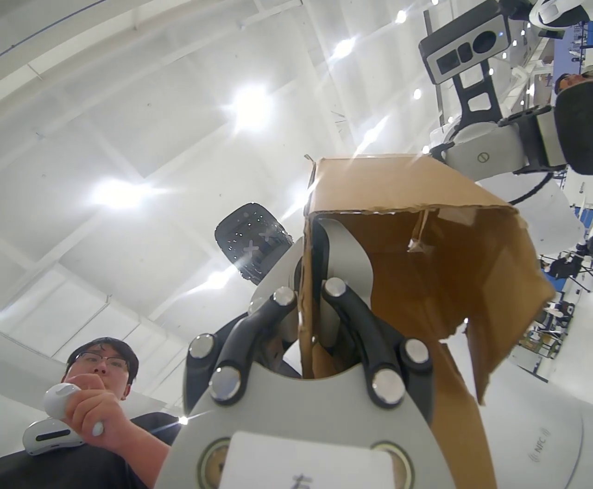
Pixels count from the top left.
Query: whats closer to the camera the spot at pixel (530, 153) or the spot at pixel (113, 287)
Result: spot at pixel (530, 153)
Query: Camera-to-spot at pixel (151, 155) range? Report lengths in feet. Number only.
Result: 9.9
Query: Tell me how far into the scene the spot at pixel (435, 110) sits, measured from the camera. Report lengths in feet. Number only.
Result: 15.0
